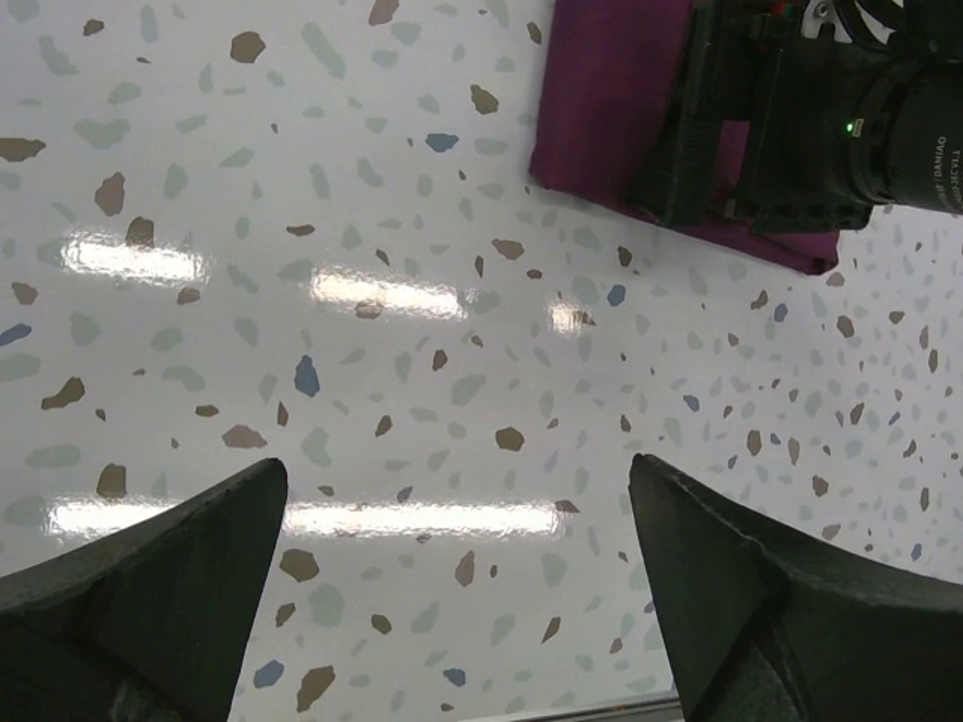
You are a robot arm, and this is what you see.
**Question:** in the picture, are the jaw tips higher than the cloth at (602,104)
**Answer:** No.

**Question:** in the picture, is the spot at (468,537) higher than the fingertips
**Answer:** No.

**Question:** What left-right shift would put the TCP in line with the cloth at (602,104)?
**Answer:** 3.0 in to the right.

